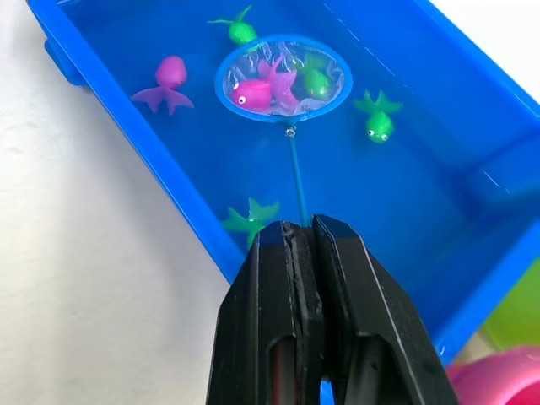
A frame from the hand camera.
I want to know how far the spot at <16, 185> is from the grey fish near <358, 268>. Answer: I can't find the grey fish in this picture.
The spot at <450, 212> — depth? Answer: Roughly 214 mm
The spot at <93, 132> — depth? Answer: Roughly 211 mm
